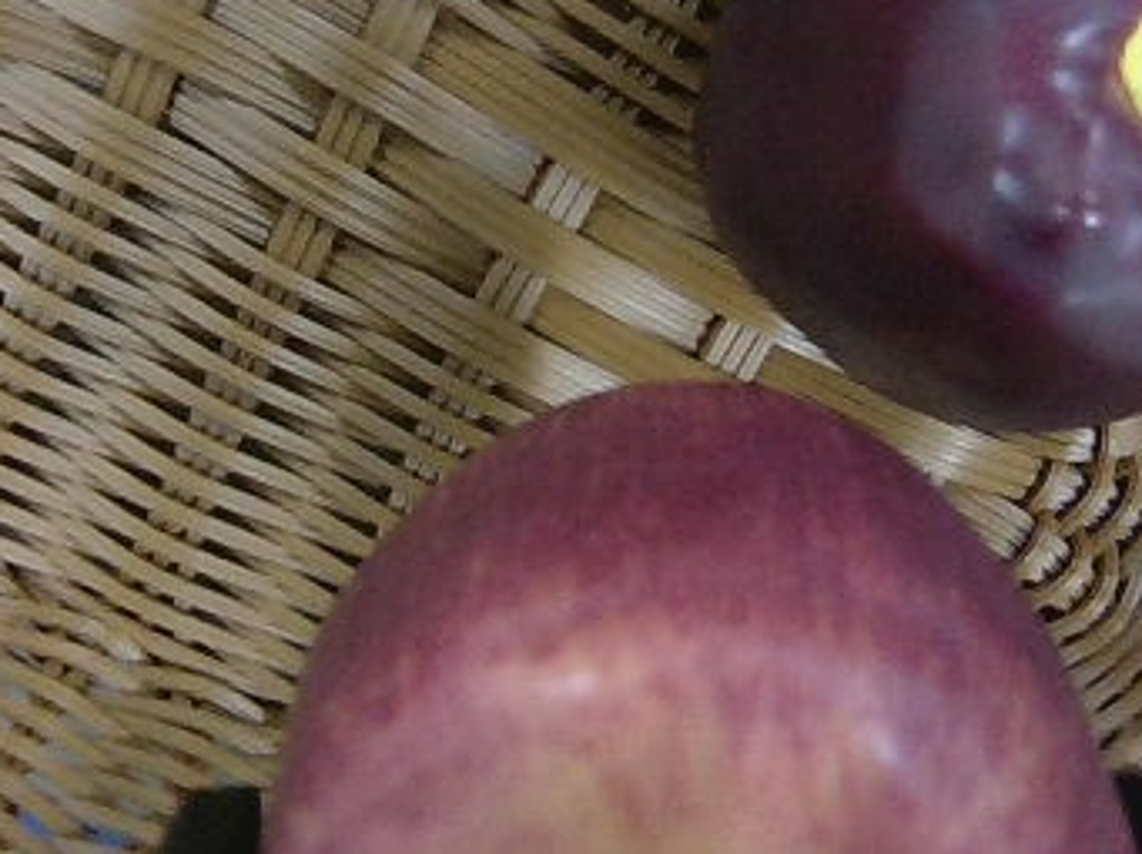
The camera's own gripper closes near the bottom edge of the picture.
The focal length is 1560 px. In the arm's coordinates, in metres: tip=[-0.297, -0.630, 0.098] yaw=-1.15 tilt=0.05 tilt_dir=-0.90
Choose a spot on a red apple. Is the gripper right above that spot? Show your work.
Red apple: at (694, 765)
Spot straight below the gripper: (612, 596)
Error right in the picture ≈ -0.003 m
Error up in the picture ≈ 0.025 m (as if seen from straight overhead; perspective puts the point's pixel below the landing spot)
Picture right, in the arm's axes = (cos(yaw), sin(yaw)) = (cos(-1.15), sin(-1.15)) = (0.408, -0.913)
Picture up, in the arm's axes = (-sin(yaw), cos(yaw)) = (0.913, 0.408)
Move = error right × picture right + error up × picture up = -0.003 × (0.408, -0.913) + 0.025 × (0.913, 0.408) = (0.022, 0.013) m
Target = tip + move = (-0.297, -0.630) + (0.022, 0.013) = (-0.275, -0.617) m
Distance to move = √(0.022² + 0.013²) = 0.026 m
Lined up (within 0.02 m)? 0.026 ≥ 0.02, so no
